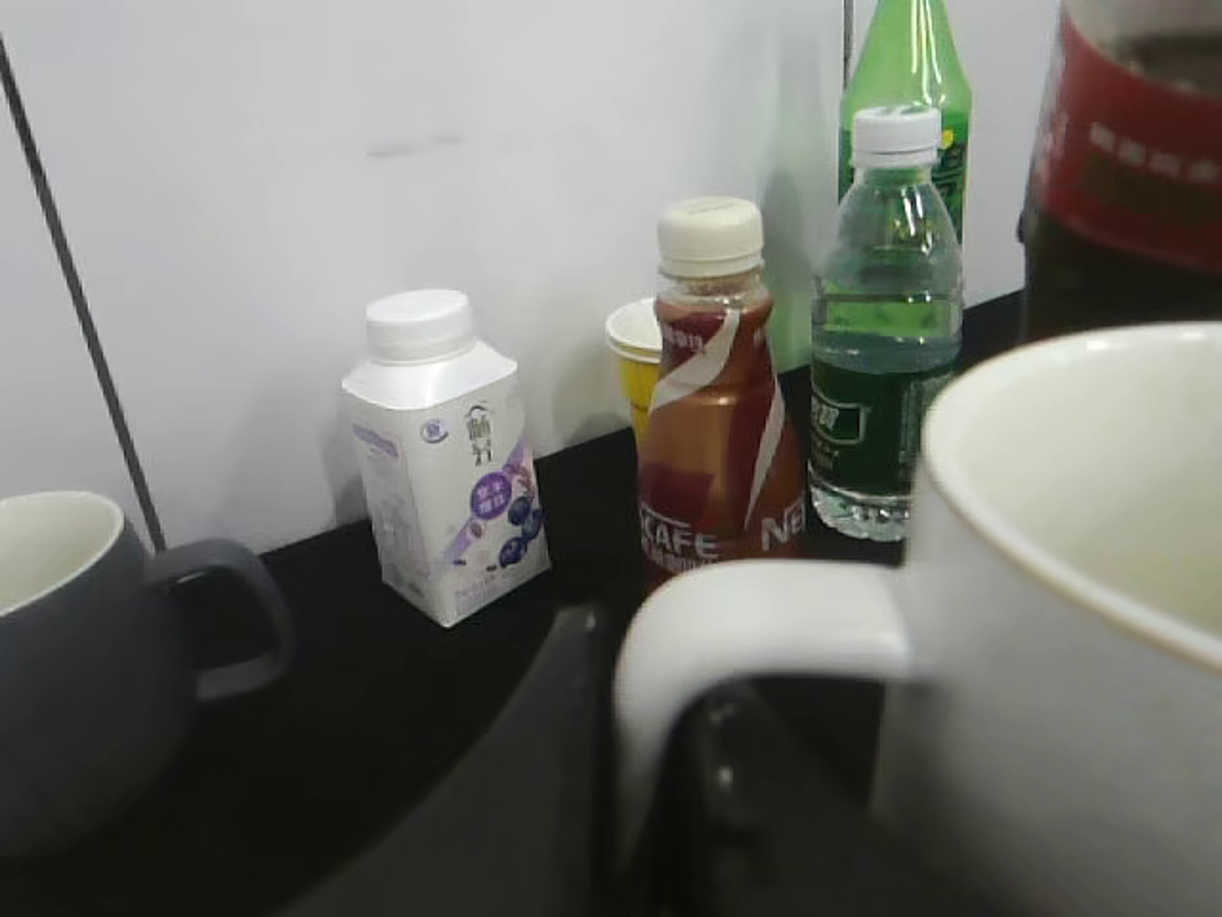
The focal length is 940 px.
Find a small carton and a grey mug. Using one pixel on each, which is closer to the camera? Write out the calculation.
Small carton: at (443, 465), depth ≈ 34.0 cm
Grey mug: at (105, 652), depth ≈ 27.3 cm
Depths: 27.3 < 34.0
Answer: grey mug
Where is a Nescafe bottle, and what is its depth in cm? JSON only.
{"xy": [716, 402], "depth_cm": 28.7}
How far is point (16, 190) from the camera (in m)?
0.329
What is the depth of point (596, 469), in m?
0.454
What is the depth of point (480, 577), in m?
0.362
